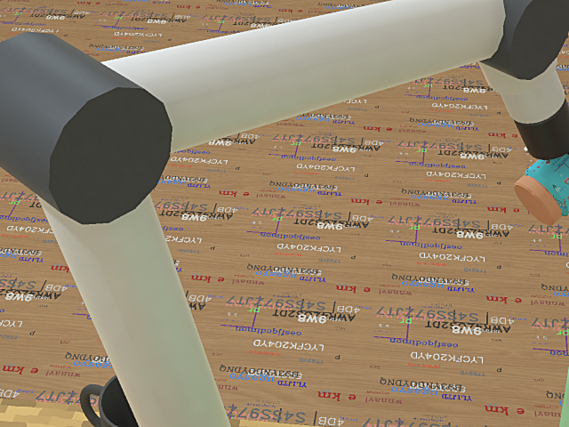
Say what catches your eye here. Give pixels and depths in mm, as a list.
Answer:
- jar (546, 189): 1192 mm

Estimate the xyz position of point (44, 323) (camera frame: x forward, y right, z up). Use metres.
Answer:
(2.602, -0.541, -0.247)

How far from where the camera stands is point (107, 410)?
3.645 ft

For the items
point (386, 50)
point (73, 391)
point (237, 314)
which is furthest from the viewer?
point (237, 314)

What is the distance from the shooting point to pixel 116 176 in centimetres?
70.7

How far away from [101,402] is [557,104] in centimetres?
52.4

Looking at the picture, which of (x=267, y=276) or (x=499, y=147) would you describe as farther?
(x=499, y=147)

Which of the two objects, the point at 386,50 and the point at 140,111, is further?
the point at 386,50

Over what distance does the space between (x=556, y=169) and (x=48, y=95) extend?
663 millimetres

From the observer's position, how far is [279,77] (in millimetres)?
817

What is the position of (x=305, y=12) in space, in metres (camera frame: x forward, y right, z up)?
(3.777, 0.068, 0.657)

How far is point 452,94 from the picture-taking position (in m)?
3.333

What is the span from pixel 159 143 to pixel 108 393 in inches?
17.84

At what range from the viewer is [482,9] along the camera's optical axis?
1.002 metres

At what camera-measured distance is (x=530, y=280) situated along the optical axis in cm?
266.5

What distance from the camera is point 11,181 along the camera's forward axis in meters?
3.057

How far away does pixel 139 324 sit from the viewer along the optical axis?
31.92 inches

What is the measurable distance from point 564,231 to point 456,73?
792mm
